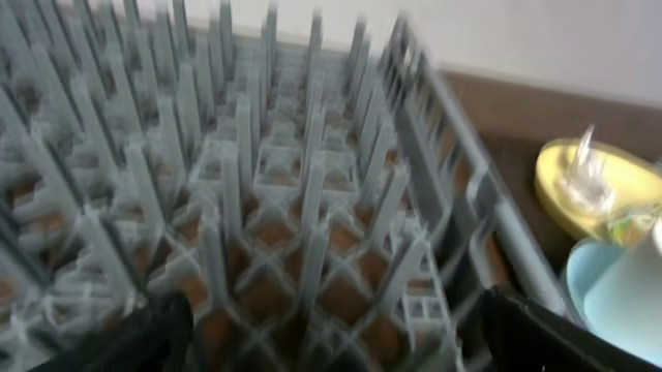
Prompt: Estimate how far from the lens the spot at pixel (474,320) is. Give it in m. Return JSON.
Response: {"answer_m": 0.217}

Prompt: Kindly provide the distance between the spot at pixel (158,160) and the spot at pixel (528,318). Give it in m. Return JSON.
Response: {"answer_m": 0.299}

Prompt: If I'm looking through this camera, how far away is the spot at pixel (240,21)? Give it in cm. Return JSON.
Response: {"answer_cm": 53.8}

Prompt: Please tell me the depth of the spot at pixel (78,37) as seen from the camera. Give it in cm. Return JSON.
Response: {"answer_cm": 30.5}

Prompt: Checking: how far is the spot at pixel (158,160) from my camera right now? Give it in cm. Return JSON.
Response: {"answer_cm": 29.2}

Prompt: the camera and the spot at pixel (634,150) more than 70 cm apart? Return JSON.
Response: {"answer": false}

